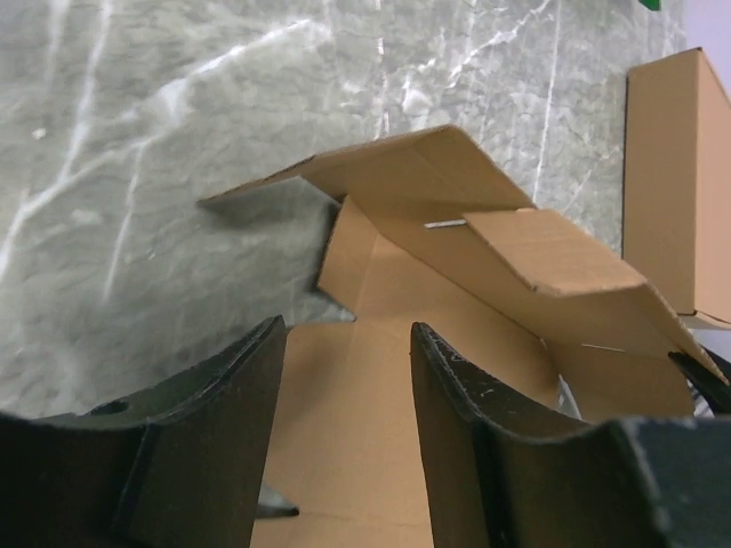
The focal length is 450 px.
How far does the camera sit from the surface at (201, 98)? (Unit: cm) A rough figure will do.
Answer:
18 centimetres
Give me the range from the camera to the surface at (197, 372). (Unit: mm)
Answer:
95 millimetres
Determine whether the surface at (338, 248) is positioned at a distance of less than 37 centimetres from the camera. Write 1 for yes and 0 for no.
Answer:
1
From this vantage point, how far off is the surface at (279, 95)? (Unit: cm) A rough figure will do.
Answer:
20 centimetres
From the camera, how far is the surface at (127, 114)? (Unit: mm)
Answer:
160 millimetres
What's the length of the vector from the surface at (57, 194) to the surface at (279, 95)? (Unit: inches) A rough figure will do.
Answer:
4 inches
